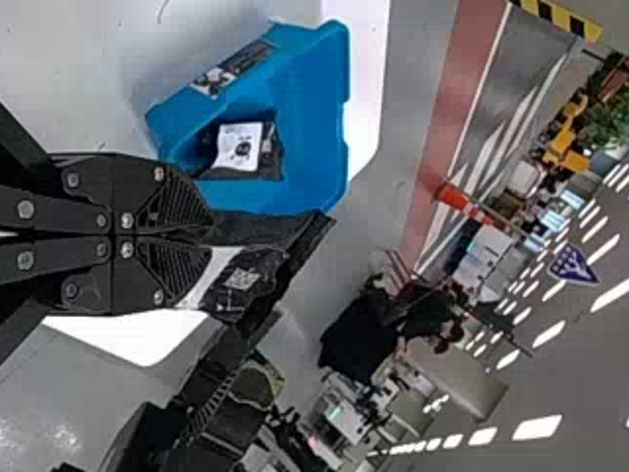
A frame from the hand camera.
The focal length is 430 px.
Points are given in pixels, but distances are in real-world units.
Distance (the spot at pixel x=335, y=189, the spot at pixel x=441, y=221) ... 5.49 metres
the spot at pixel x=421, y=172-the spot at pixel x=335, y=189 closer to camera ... The spot at pixel x=335, y=189
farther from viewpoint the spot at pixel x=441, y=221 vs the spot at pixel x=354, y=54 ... The spot at pixel x=441, y=221
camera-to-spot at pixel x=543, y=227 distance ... 8.55 metres
